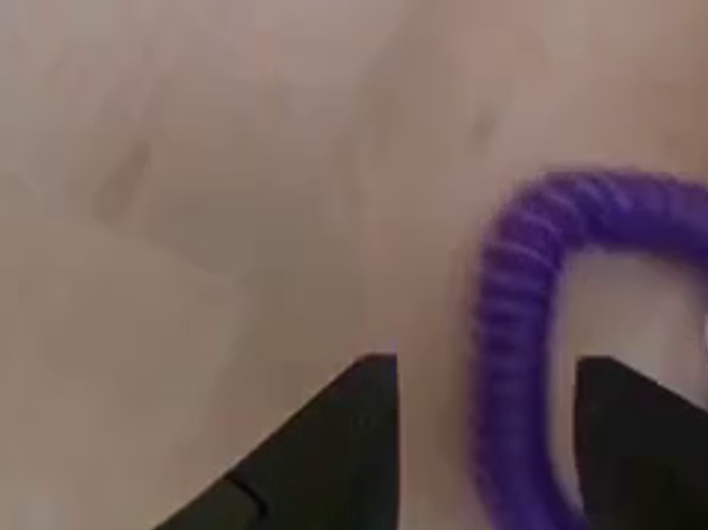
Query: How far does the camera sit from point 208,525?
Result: 68 mm
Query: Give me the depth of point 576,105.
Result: 114 mm
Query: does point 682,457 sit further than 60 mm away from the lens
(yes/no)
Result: Yes
